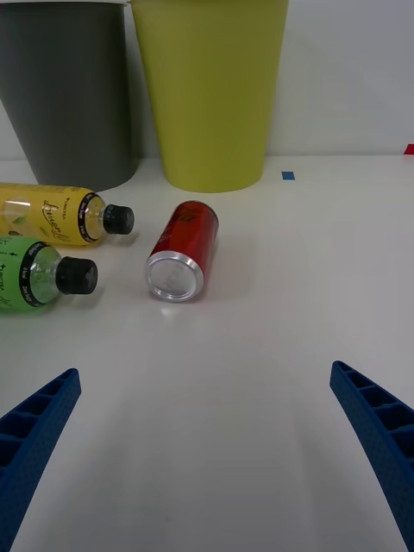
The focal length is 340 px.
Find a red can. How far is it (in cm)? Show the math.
Location: (182, 251)
Edge pixels: (156, 243), (211, 260)
Apparent size = √((211 - 156)² + (260 - 243)²) = 58 px
Actual size ≈ 5.1 cm
Depth = focal length · actual size / apparent size = 340 · 5.1 / 58 = 29.9 cm
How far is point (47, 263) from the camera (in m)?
0.274
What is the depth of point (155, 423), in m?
0.211
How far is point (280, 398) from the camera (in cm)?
22.2
